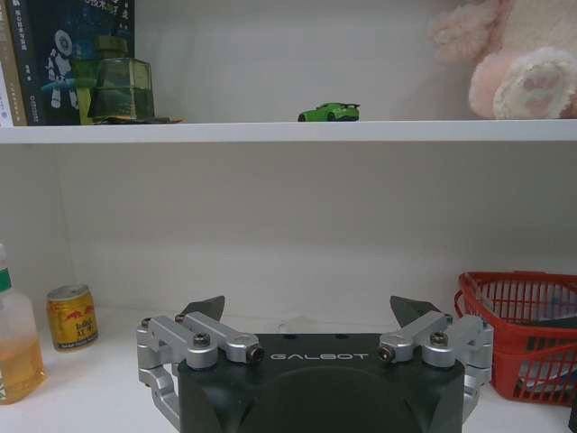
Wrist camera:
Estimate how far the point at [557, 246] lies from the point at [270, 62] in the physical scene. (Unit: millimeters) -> Around 540 millimeters.
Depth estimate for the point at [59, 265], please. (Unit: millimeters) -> Around 670 millimeters.
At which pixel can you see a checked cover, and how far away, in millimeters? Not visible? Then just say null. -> null
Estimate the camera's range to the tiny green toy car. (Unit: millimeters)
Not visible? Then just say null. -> Around 413 millimeters.
